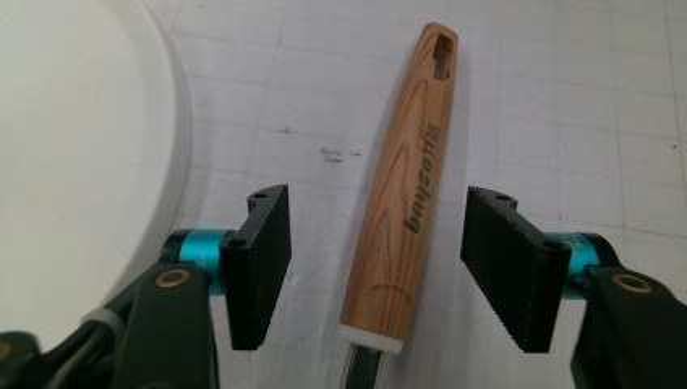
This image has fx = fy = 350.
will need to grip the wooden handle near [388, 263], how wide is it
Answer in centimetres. The wooden handle near [388, 263]: about 2.0 cm.
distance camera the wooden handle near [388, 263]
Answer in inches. I'd estimate 4.0 in.
